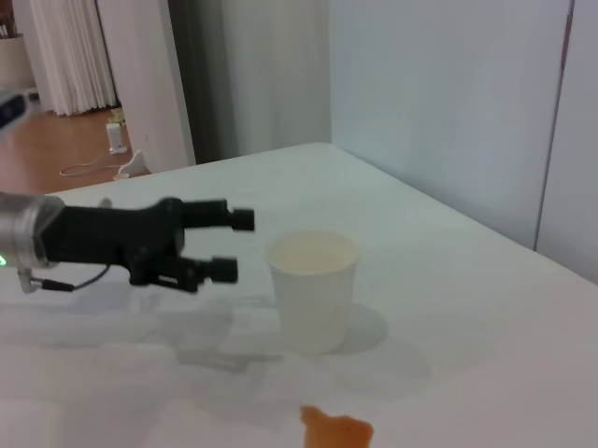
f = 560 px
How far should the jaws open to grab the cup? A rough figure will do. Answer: 6 centimeters
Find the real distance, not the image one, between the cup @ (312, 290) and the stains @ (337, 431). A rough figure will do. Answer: 10 centimeters
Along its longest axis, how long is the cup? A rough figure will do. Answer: 10 centimeters
